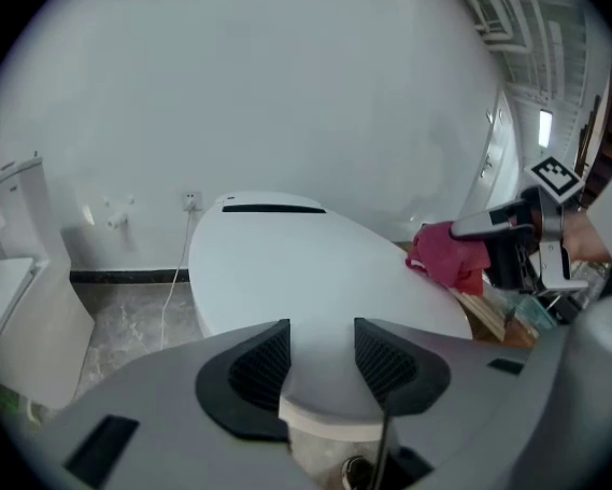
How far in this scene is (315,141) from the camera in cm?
62.8

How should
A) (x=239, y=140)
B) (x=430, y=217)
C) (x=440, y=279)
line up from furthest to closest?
1. (x=430, y=217)
2. (x=239, y=140)
3. (x=440, y=279)

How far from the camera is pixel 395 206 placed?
994 millimetres

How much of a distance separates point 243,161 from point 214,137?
14.4cm

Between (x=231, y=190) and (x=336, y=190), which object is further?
(x=336, y=190)

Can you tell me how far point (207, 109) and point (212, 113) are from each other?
27mm

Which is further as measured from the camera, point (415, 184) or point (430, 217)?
point (430, 217)

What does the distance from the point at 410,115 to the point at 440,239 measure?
972mm

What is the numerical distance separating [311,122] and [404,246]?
1113 millimetres

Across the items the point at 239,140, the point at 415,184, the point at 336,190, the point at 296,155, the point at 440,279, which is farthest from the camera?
the point at 415,184

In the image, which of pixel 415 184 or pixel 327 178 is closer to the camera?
pixel 327 178

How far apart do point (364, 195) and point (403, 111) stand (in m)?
0.544

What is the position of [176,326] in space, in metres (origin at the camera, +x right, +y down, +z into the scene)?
(-0.557, 0.347, 0.558)

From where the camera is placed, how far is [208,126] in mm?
472

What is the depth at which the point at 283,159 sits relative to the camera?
63.3 centimetres

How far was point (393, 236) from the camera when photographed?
1.152 metres

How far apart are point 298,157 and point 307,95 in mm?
264

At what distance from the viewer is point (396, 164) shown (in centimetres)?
81.5

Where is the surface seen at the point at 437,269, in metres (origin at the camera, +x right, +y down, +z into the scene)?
(0.171, 0.033, 0.173)

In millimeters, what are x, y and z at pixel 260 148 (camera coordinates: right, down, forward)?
(-184, -382, 579)

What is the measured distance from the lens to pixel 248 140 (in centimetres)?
55.0

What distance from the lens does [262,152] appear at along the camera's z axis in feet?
1.938

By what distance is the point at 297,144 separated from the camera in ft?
2.020
